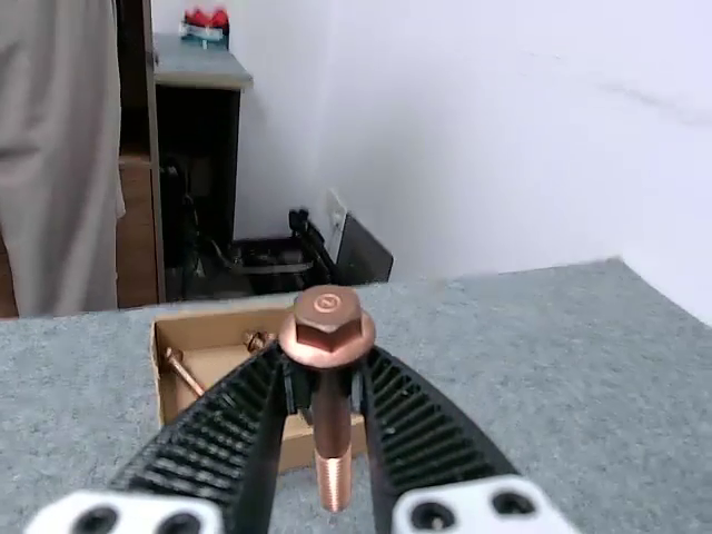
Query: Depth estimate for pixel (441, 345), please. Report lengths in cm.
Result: About 55.4 cm.
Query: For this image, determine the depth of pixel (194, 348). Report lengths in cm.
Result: About 50.0 cm.
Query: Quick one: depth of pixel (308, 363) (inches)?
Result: About 4.5 in.
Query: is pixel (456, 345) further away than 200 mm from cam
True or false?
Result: True.
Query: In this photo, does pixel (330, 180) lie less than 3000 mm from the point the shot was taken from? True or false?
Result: True.
